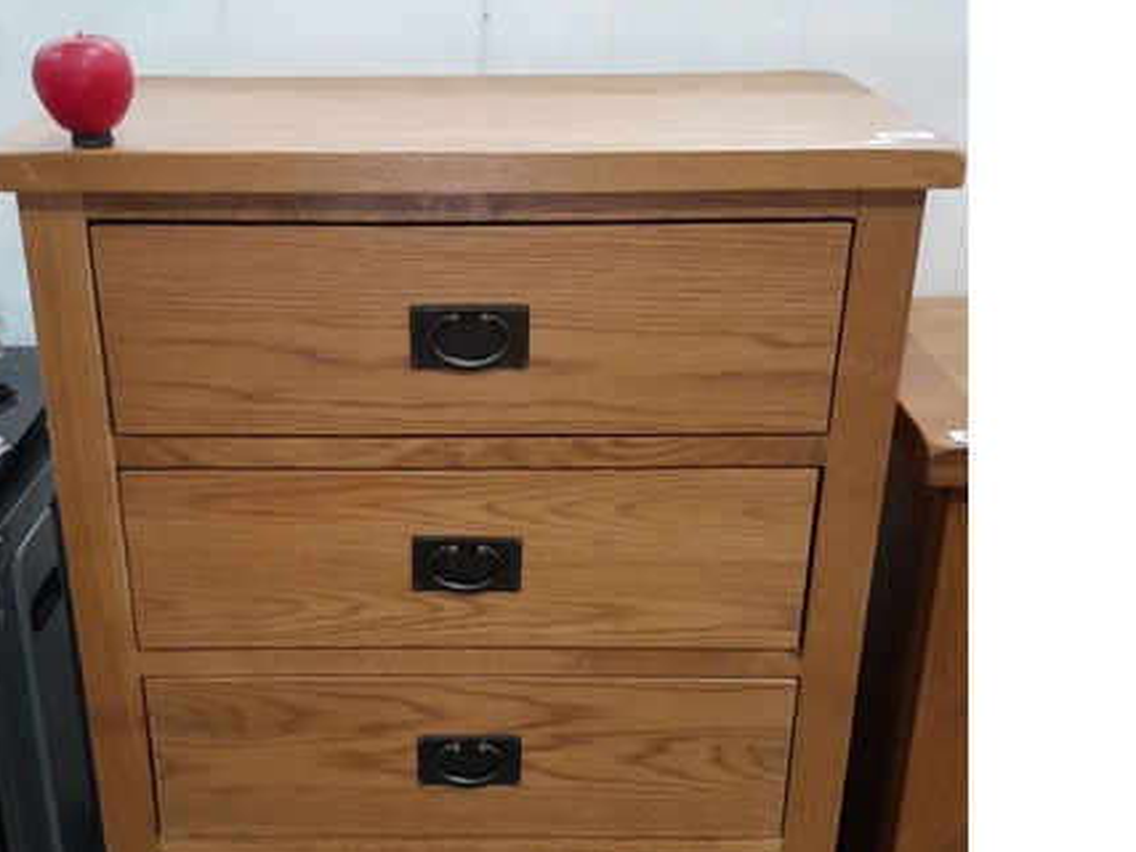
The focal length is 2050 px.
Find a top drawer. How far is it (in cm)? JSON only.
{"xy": [568, 280], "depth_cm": 188.1}
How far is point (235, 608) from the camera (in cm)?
203.8
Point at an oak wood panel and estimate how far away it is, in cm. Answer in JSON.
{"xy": [480, 137], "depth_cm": 188.1}
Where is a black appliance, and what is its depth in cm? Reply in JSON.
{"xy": [25, 768], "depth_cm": 221.7}
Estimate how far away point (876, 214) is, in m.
1.858
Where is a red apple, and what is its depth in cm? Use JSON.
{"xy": [83, 86], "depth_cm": 178.3}
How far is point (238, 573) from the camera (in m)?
2.018
